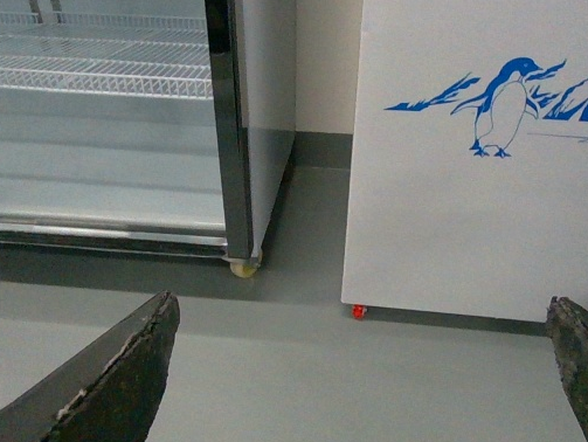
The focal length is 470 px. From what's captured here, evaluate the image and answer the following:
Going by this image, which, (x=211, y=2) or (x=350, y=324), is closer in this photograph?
(x=211, y=2)

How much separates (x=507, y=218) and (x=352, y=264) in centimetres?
22.1

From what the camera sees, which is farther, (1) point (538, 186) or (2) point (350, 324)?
(2) point (350, 324)

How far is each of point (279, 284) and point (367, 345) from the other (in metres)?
0.245

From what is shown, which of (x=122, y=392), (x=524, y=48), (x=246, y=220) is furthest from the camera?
(x=246, y=220)

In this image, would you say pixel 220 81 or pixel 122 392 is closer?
pixel 122 392

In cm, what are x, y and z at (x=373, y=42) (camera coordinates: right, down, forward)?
(9.0, -20.1, 51.6)

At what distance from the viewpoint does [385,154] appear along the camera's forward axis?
590mm

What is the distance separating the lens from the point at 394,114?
559mm

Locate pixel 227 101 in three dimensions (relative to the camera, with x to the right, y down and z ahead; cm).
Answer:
(-8.6, -15.5, 60.6)

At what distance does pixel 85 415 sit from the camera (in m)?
0.070

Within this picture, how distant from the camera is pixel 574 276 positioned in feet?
2.048

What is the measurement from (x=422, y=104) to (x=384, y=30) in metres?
0.099

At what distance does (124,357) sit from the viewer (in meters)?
0.079

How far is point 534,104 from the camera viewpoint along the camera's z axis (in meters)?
0.525

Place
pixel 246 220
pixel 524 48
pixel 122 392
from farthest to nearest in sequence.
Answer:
pixel 246 220 → pixel 524 48 → pixel 122 392

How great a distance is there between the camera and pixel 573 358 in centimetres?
8.7

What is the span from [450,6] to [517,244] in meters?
0.321

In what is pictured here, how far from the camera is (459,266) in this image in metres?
0.645

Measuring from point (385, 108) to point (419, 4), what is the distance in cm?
12.1

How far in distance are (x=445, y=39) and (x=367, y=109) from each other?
117 mm

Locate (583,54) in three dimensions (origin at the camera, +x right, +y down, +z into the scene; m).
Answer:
(0.317, -0.182, 0.485)

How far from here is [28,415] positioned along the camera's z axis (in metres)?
0.067
